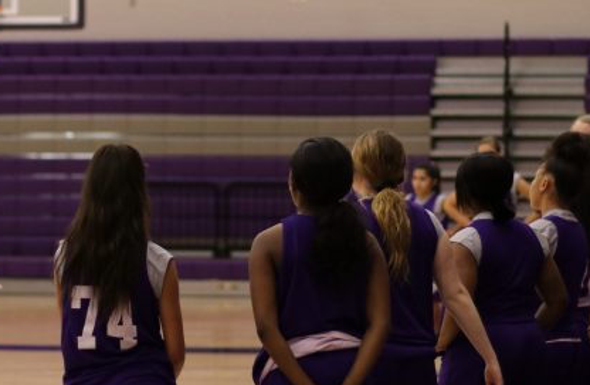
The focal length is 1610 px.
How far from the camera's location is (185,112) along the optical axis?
62.5 ft

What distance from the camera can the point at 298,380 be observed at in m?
4.80

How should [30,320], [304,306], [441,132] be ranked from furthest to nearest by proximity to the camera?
1. [441,132]
2. [30,320]
3. [304,306]

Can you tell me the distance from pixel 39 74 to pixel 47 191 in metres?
1.45

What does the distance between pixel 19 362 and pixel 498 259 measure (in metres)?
7.53

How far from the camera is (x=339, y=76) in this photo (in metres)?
18.9

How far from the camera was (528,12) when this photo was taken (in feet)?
63.5

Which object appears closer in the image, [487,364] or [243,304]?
[487,364]

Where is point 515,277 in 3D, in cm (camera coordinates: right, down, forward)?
(77, 30, 569)

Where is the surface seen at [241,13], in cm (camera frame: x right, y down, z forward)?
(-65, -220, 1970)

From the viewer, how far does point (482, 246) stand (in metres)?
5.67

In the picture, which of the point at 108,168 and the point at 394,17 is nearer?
the point at 108,168

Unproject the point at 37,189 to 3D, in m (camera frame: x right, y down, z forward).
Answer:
(-3.10, -0.03, 19.26)

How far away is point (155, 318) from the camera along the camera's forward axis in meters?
5.10

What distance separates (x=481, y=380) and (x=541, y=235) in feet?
2.03

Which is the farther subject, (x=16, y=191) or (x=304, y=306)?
(x=16, y=191)

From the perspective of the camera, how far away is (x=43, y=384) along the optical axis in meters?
11.4

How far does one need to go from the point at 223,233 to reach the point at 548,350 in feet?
41.8

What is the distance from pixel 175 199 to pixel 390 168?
1371 centimetres

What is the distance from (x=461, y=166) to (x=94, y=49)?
14.4 m

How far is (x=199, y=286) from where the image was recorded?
18143mm

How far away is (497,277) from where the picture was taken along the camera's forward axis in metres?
5.68

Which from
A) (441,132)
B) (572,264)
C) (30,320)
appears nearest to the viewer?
(572,264)
